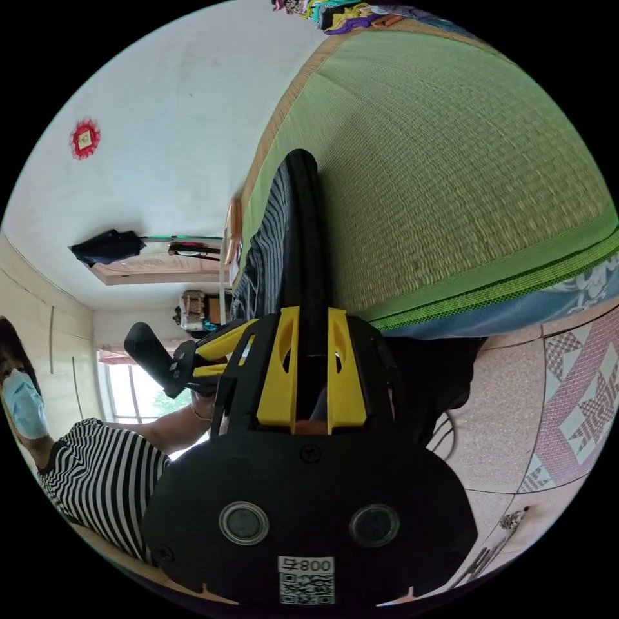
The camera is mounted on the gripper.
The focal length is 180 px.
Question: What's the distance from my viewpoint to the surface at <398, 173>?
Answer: about 8.2 inches

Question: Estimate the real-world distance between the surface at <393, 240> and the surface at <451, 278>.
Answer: about 4.1 inches

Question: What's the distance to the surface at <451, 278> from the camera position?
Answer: about 6.7 inches

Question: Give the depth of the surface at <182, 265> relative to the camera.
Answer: about 102.7 inches

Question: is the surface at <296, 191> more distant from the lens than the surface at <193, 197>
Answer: no

